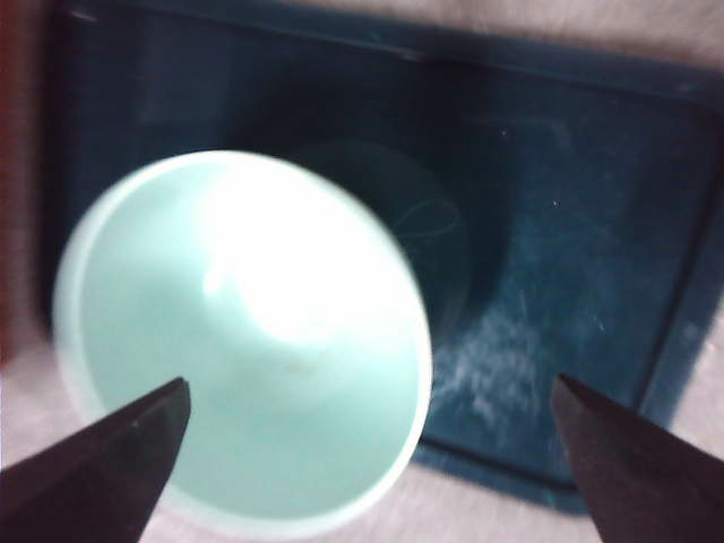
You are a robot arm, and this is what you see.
In this image, the depth of the bowl at column 243, row 339 is roughly 21.0 centimeters.
In camera coordinates, the surface at column 647, row 326 has a depth of 17.5 centimeters.
As far as I can tell, the surface at column 434, row 232 is 18.7 centimeters from the camera.
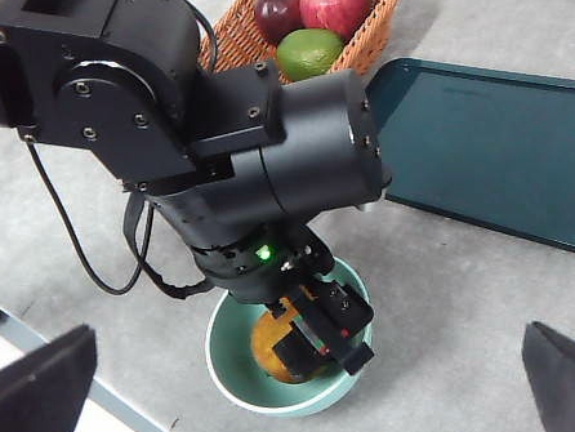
In this image, the depth of the dark tray at column 518, row 152 is roughly 47.6 centimeters.
In camera coordinates, the surface at column 490, row 110 has a depth of 51.4 centimeters.
As far as I can tell, the surface at column 352, row 334 is 33.5 centimeters from the camera.
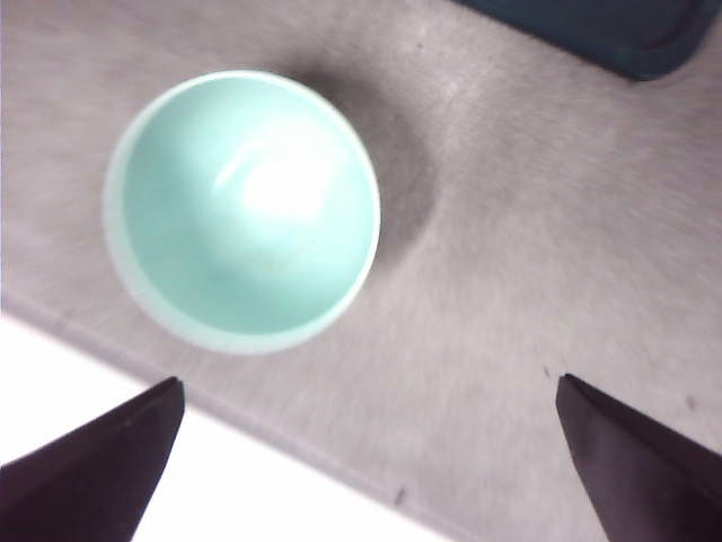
In this image, the depth of the teal bowl at column 243, row 209 is roughly 27.6 centimeters.
In camera coordinates, the black tray at column 609, row 28 has a depth of 23.9 centimeters.
As far as I can tell, the surface at column 93, row 331 is 30.0 centimeters from the camera.
